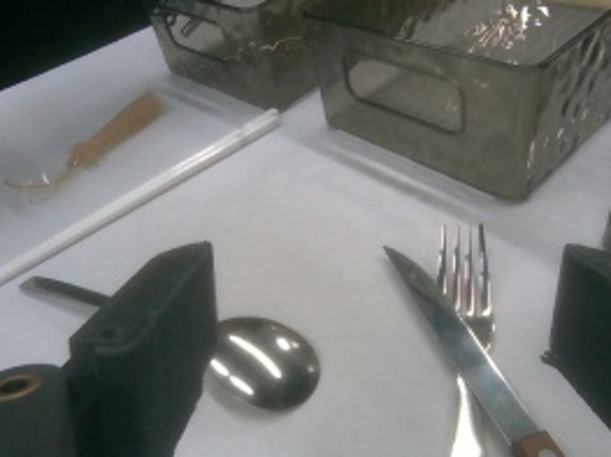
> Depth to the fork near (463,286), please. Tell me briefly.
Maybe 8.7 in.
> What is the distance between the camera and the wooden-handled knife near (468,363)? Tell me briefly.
Approximately 7.5 in.
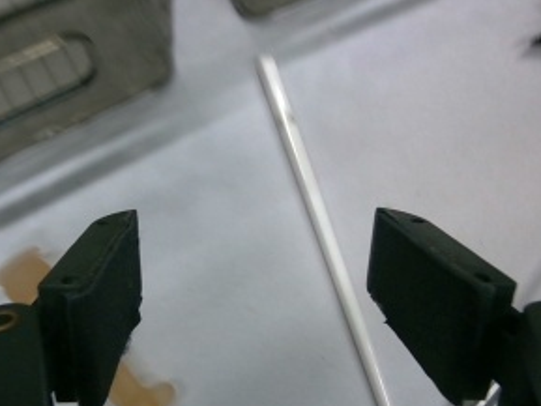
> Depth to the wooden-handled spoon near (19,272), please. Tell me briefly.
Maybe 5.5 in.
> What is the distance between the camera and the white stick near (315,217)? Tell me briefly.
Approximately 7.1 in.
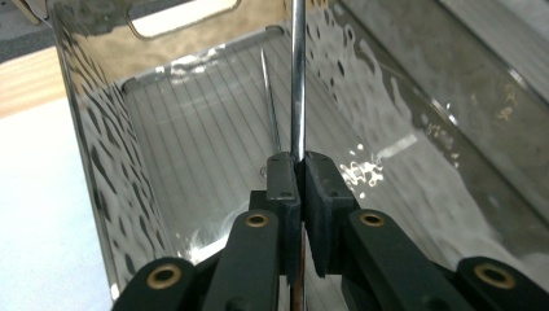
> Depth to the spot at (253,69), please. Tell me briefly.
Maybe 9.3 in.
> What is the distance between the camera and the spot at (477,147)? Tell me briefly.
Approximately 4.7 in.
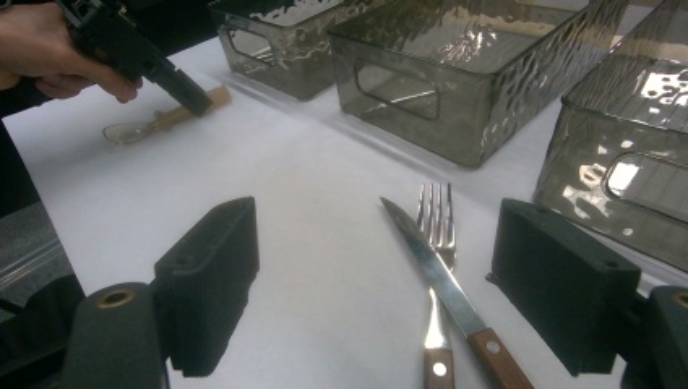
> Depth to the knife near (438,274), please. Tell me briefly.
Maybe 7.8 in.
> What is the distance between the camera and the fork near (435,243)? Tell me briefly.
Approximately 8.6 in.
